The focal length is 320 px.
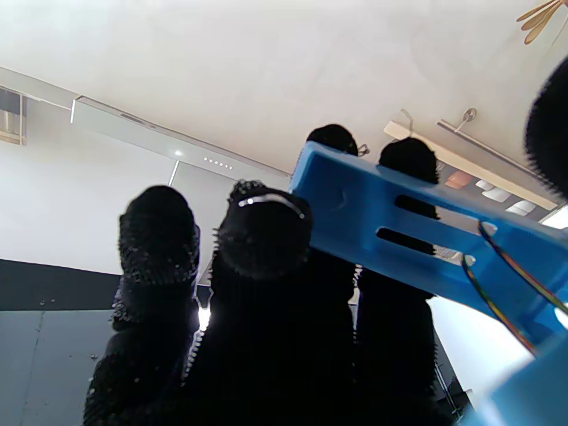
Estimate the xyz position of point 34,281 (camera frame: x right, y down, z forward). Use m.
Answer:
(-1.462, 0.402, 1.981)

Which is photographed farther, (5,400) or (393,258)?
(5,400)

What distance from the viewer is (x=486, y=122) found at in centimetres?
66.8

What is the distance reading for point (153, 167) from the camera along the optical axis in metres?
0.691

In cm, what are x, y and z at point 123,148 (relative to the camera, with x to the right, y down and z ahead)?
(-31.4, -12.7, 65.9)

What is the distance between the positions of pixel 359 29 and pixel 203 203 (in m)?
0.478

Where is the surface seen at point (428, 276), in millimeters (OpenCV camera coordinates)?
(47, 21, 103)

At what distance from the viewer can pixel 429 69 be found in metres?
0.583

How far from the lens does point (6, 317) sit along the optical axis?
1811 mm

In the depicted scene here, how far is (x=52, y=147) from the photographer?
646mm

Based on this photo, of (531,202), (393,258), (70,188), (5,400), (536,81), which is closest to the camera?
(393,258)

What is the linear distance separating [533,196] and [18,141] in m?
1.191

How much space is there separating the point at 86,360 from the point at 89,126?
180.2 cm

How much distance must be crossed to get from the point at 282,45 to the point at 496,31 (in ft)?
1.250

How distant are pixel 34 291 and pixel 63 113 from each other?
181.9 cm

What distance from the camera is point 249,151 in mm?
682

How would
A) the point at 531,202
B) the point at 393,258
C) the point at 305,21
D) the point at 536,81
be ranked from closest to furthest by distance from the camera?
the point at 393,258, the point at 305,21, the point at 536,81, the point at 531,202

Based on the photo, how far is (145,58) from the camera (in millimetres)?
550

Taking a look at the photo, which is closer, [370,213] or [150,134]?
[370,213]

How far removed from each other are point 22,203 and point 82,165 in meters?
0.189

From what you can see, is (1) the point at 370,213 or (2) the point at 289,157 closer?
(1) the point at 370,213

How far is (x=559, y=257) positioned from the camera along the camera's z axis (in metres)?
0.092

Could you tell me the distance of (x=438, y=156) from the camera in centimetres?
71.3
